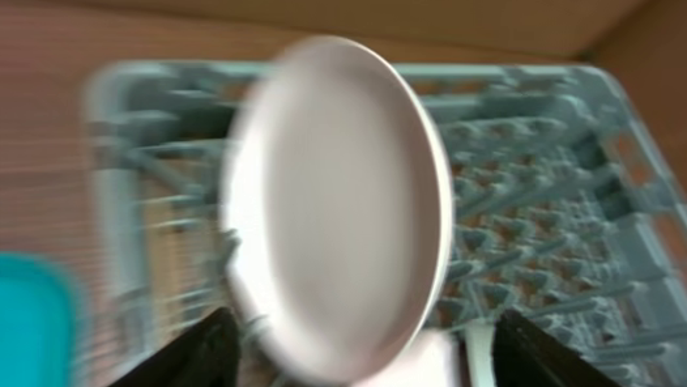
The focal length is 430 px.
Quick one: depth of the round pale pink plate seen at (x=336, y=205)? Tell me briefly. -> 0.25 m or so.
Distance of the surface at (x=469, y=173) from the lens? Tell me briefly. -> Maybe 0.43 m.
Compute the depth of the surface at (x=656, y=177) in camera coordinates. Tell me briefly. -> Estimated at 0.42 m.
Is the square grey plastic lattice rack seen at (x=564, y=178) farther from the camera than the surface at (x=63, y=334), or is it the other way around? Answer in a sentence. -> The square grey plastic lattice rack seen at (x=564, y=178) is farther.
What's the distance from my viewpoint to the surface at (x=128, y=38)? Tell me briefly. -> 0.38 m from the camera.
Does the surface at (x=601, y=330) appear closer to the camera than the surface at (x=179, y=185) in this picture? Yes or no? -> No
